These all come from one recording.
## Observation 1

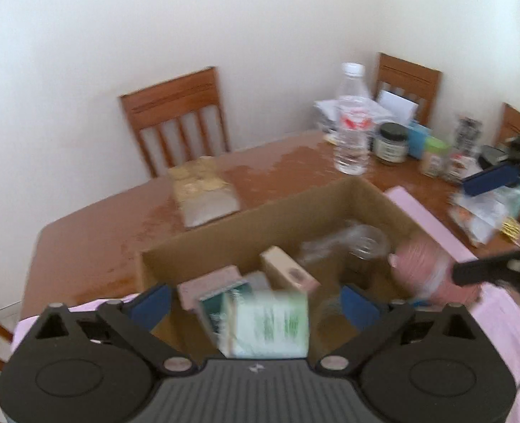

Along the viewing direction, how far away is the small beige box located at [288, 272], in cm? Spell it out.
Thirty centimetres

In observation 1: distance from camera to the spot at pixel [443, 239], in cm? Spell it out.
Thirty-six centimetres

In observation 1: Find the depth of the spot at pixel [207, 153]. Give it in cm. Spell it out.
One hundred six centimetres

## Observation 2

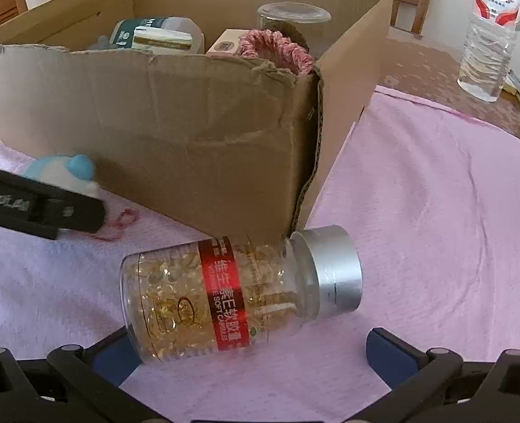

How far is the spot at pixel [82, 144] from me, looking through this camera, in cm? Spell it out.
Seventeen centimetres

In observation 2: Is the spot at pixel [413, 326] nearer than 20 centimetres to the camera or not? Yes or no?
Yes

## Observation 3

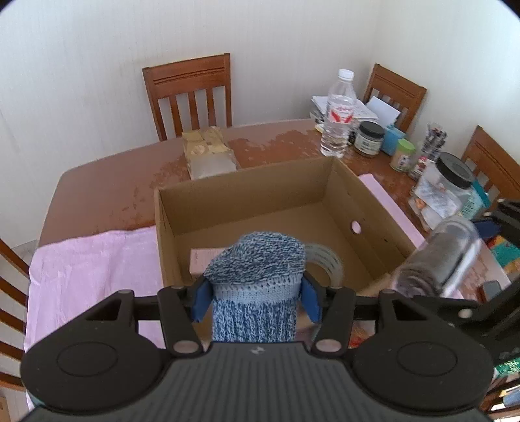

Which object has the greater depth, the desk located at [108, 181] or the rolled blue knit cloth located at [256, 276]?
The desk

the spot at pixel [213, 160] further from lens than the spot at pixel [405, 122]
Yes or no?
No

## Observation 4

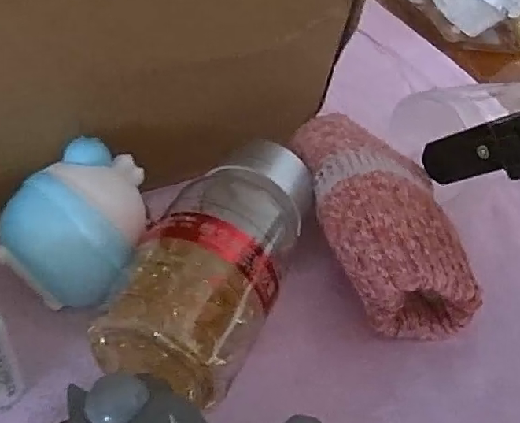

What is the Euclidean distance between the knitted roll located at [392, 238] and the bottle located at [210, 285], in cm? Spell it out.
Six centimetres

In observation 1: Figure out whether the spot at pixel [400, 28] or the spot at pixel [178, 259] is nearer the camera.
The spot at pixel [178, 259]

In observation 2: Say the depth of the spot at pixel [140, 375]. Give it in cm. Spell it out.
Thirteen centimetres

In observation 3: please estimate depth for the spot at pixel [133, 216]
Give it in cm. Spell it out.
Forty-one centimetres

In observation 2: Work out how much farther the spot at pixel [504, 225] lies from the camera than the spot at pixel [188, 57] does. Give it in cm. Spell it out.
Nine centimetres

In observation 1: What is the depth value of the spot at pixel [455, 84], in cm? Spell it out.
Eighty centimetres

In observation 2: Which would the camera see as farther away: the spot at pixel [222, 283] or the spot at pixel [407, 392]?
The spot at pixel [222, 283]

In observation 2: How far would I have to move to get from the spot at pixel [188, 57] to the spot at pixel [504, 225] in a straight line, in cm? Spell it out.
Twenty-two centimetres

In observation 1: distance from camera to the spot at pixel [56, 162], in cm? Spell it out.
Eighty-three centimetres

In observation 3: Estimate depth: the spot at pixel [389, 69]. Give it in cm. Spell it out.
One hundred two centimetres

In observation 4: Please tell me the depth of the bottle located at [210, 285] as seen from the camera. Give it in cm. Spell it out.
Sixteen centimetres

